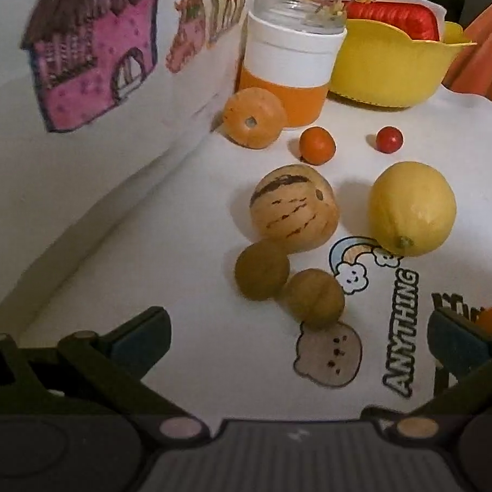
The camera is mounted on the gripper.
The span of the small brown round fruit near [263, 264] from edge to edge is 2.8 cm.
Of the yellow bowl and the small brown round fruit near [263, 264], the more remote from the camera is the yellow bowl.
The breadth of the striped tan melon is about 4.7 cm.
